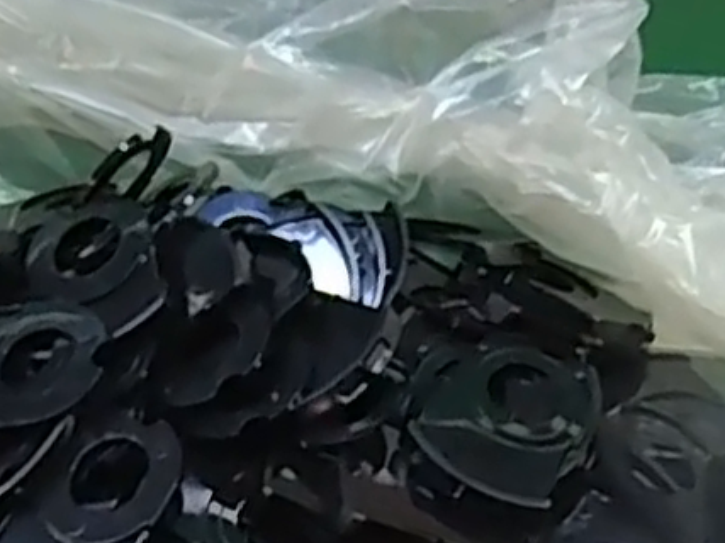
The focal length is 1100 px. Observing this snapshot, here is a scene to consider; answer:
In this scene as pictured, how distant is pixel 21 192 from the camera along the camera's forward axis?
547mm

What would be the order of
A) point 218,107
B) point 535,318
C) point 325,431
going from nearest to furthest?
point 325,431, point 535,318, point 218,107

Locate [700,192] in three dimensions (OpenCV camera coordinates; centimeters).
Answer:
(15.6, -3.6, 50.5)

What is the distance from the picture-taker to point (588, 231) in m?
0.472

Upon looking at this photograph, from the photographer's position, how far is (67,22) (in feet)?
1.637

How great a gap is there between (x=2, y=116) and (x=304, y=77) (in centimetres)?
16.7

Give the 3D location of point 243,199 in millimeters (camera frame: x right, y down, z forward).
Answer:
(-53, -32, 493)

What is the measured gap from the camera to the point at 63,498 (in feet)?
1.300

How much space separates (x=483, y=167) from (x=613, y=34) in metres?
0.084

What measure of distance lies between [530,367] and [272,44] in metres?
0.184

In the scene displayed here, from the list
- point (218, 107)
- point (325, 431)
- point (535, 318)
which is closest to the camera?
point (325, 431)

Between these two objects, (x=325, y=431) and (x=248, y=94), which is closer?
(x=325, y=431)

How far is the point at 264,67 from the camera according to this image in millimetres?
493

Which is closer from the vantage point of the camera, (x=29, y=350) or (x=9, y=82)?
(x=29, y=350)

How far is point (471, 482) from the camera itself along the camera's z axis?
39.2 centimetres

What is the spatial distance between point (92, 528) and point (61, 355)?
0.068 metres

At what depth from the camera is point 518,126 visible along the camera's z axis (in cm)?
47.2

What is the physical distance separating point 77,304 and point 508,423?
0.576 ft

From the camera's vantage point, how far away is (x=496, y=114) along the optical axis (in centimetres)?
47.2

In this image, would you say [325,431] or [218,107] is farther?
[218,107]

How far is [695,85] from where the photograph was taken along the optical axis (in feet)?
1.911

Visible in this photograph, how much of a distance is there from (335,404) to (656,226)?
155mm

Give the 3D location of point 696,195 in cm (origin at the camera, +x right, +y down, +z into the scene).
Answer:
(15.4, -3.5, 50.5)
